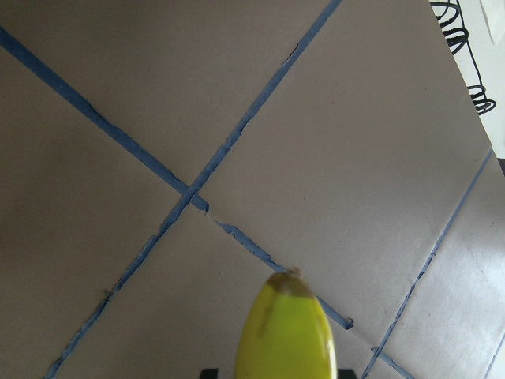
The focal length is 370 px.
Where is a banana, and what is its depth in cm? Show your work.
Position in the image: (286, 341)
Endpoints: (245, 324), (328, 324)
Size in pixels = 328 − 245 = 83 px
Actual size ≈ 3.6 cm
Depth = focal length × actual size / size in pixels = 370 × 3.6 / 83 = 16.0 cm
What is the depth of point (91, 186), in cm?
29.3
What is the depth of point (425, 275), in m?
0.581
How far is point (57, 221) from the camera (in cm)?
28.4
